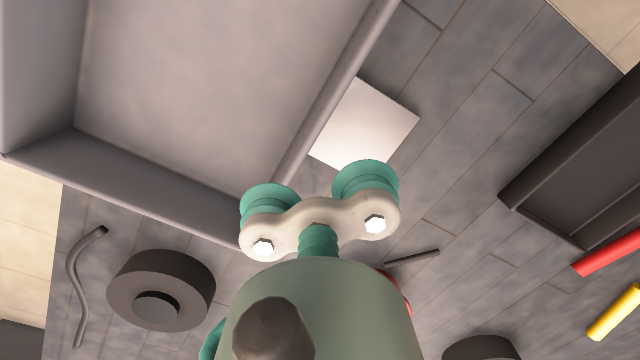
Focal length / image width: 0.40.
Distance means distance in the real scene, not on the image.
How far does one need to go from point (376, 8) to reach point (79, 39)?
32.2 cm

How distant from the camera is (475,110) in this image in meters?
0.355

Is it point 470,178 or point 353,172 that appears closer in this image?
point 353,172

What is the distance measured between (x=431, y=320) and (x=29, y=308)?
243.8cm

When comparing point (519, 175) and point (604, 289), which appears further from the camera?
point (604, 289)

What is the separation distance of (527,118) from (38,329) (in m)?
2.832

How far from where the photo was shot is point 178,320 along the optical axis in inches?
19.43

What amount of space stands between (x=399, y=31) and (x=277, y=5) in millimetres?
140

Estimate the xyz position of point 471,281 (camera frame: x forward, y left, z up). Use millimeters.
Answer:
(524, -298, -200)

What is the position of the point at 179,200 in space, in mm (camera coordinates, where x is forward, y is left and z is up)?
(347, 183, -27)

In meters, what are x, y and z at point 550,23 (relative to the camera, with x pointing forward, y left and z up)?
(0.306, -0.265, 0.180)

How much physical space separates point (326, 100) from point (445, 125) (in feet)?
0.644

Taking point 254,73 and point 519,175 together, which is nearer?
point 254,73

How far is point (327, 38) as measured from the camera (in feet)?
0.997

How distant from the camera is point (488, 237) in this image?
46.7cm

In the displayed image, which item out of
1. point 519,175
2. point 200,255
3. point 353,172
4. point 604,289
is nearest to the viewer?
point 353,172

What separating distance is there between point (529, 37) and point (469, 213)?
0.257 metres

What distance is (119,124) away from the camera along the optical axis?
351 millimetres

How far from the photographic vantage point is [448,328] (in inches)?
23.68

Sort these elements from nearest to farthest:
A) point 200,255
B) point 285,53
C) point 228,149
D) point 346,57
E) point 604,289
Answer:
point 346,57 → point 285,53 → point 228,149 → point 200,255 → point 604,289

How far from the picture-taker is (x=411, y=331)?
6.2cm

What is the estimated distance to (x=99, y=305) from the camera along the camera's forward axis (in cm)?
54.7

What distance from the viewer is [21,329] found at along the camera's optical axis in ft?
5.766
